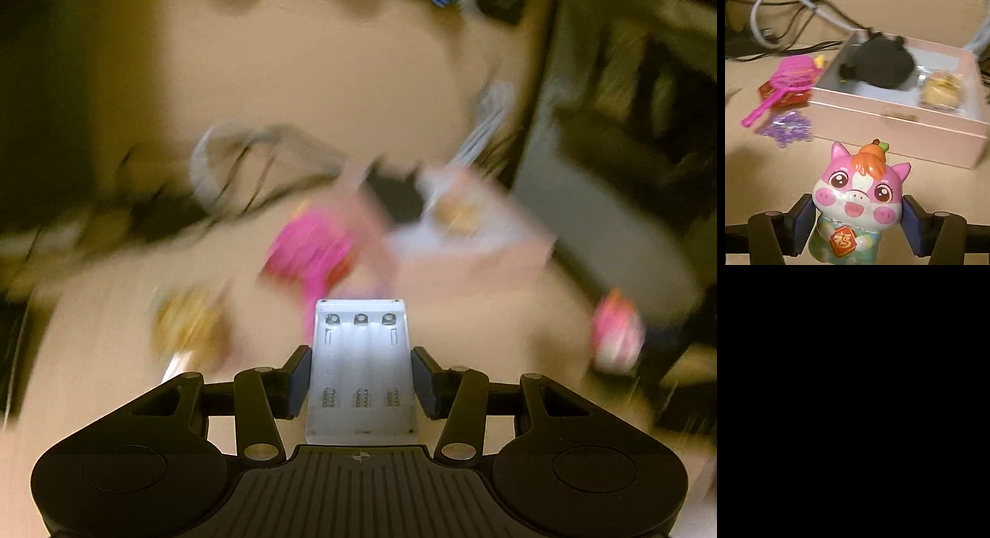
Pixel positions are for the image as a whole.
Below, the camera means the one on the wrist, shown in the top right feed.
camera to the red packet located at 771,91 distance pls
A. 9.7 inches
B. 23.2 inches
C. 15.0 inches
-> C
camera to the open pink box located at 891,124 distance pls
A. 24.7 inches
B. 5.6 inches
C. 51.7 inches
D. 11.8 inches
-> D
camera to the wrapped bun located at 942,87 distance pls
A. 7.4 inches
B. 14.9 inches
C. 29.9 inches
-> B
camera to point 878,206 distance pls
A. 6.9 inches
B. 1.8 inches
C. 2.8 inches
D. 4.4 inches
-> D
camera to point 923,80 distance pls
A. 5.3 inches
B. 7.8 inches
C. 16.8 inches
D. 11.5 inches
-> C
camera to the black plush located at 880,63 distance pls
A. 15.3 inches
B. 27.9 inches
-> A
